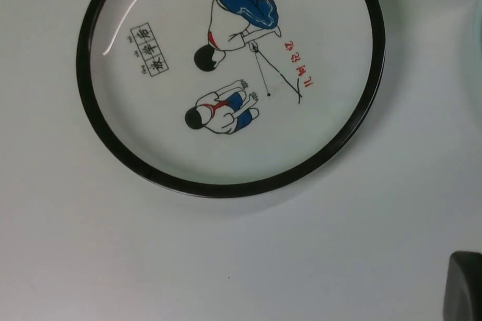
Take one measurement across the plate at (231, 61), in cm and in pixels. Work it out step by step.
True span ≈ 18.0 cm
Edge pixels: (78, 86), (378, 86)
Span in the image = 378 - 78 = 300 px
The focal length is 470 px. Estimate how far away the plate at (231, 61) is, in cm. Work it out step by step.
Distance from the camera = focal length · true span / span in the image = 470 · 18.0 / 300 = 28.2 cm
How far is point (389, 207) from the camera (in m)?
0.284
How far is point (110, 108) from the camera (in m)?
0.291
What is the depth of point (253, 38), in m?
0.304
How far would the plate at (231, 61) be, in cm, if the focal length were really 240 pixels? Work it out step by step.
Distance from the camera = focal length · true span / span in the image = 240 · 18.0 / 300 = 14.4 cm
